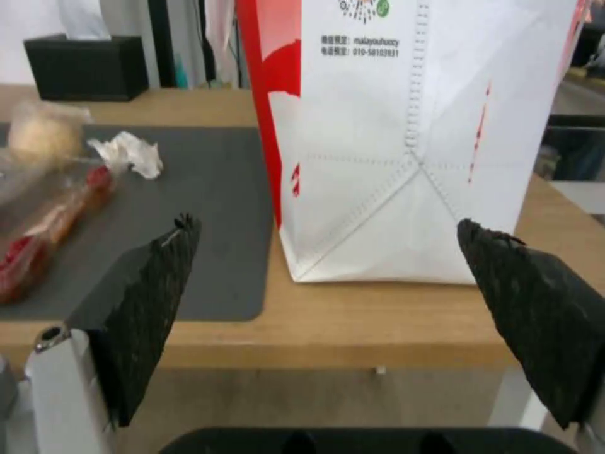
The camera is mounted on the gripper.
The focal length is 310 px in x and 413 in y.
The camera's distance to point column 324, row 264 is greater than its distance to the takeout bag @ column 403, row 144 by 1.7 in.
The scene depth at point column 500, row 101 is 9.1 in.
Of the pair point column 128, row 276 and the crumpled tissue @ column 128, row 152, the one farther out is the crumpled tissue @ column 128, row 152.
